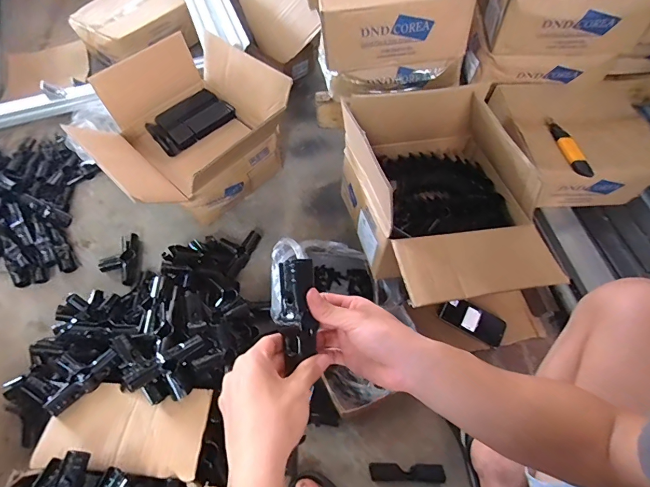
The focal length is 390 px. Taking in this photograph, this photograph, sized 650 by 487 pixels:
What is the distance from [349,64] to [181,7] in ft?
2.365

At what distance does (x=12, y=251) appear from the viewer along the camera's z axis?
93.9 cm

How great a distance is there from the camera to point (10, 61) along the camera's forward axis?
4.558ft

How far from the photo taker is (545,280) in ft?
2.328

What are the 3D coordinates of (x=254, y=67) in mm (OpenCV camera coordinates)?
(-177, -441, 966)

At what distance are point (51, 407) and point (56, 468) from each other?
0.095 meters

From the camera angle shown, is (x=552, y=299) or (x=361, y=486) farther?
(x=552, y=299)

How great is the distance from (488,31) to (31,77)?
1507 millimetres

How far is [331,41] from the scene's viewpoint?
2.822ft

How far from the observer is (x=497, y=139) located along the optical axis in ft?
2.549

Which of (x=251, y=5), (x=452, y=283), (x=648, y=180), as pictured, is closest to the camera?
(x=452, y=283)

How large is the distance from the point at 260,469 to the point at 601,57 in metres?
1.078

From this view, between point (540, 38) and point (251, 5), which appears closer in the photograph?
point (540, 38)

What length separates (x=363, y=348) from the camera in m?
0.389

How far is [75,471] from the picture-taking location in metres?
0.568

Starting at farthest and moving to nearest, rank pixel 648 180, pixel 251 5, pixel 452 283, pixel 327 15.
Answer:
pixel 251 5 → pixel 648 180 → pixel 327 15 → pixel 452 283

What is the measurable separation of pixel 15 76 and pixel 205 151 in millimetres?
919

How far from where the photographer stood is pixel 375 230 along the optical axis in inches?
30.07

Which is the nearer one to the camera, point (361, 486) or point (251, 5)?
point (361, 486)

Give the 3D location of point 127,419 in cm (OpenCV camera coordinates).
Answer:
(-32.8, 29.3, 64.2)

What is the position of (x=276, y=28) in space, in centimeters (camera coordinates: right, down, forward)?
(-16.6, -73.8, 132.5)

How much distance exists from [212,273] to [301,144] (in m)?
0.503

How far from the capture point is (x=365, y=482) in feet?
2.310
